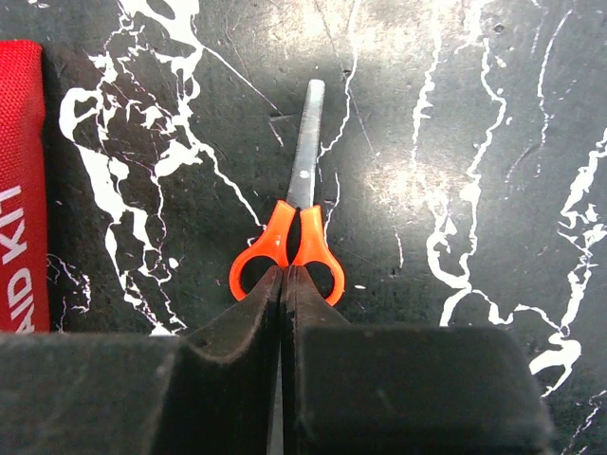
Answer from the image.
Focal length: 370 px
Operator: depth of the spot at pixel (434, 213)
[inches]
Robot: 5.7in from the camera.
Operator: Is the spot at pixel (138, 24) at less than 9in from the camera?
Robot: Yes
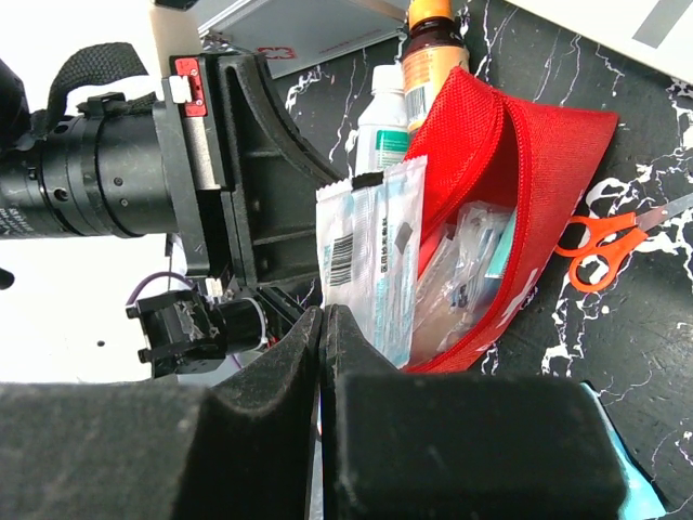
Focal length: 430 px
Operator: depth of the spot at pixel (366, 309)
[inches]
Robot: 6.2in from the camera.
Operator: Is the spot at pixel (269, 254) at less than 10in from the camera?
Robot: Yes
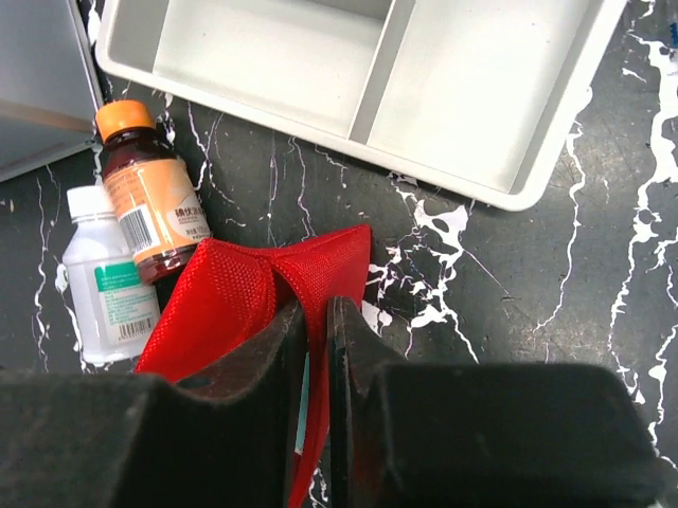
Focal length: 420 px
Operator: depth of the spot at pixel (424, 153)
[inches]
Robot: 8.4in from the camera.
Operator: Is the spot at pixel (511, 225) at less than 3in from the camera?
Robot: No
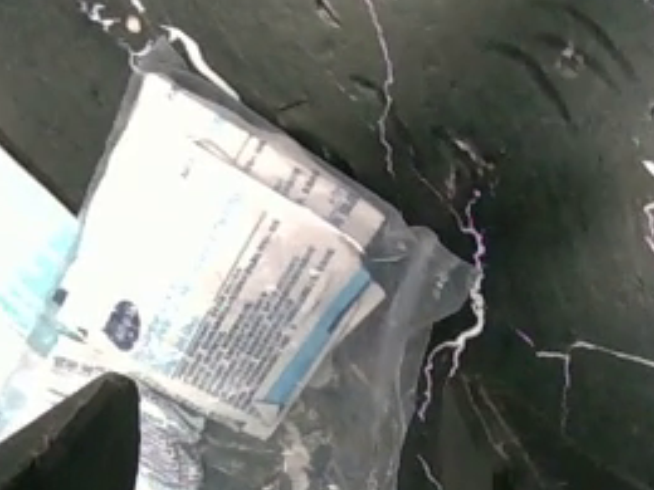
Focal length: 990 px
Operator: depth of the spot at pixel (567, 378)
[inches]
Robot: 7.6in from the camera.
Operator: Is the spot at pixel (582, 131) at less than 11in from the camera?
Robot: Yes
